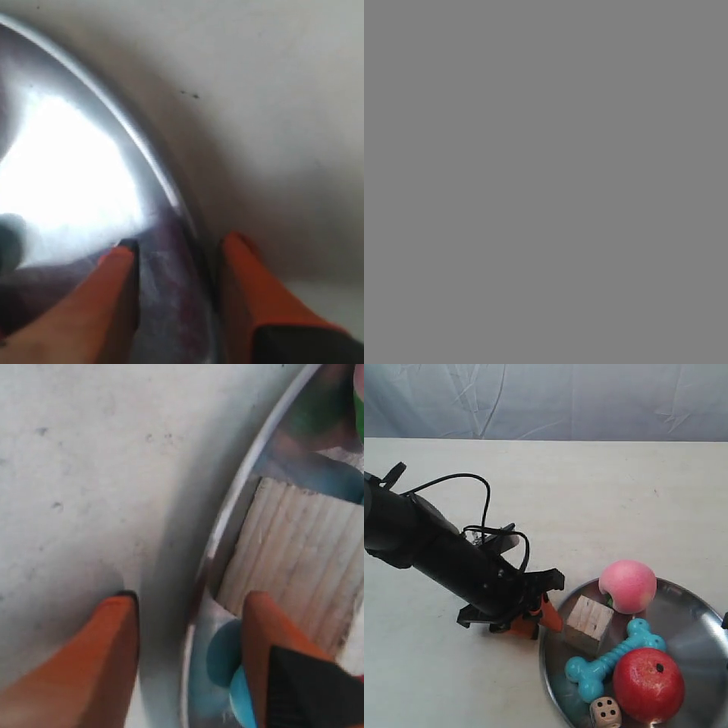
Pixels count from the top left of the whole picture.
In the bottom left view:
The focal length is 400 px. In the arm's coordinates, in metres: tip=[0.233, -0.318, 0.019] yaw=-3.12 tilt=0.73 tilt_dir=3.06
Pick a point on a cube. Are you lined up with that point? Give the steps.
Cube: at (322, 568)
Spot straight below the gripper: (185, 613)
Error right in the picture ≈ 0.035 m
Error up in the picture ≈ 0.012 m
Picture right, in the arm's axes = (cos(yaw), sin(yaw)) = (cos(-3.12), sin(-3.12)) = (-1.000, -0.022)
Picture up, in the arm's axes = (-sin(yaw), cos(yaw)) = (0.022, -1.000)
Move = error right × picture right + error up × picture up = 0.035 × (-1.000, -0.022) + 0.012 × (0.022, -1.000) = (-0.035, -0.013) m
New position = tip + move = (0.233, -0.318) + (-0.035, -0.013) = (0.198, -0.331) m
Length of the move = √((-0.035)² + (-0.013)²) = 0.037 m
Lined up (within 0.02 m)? 0.037 ≥ 0.02, so no
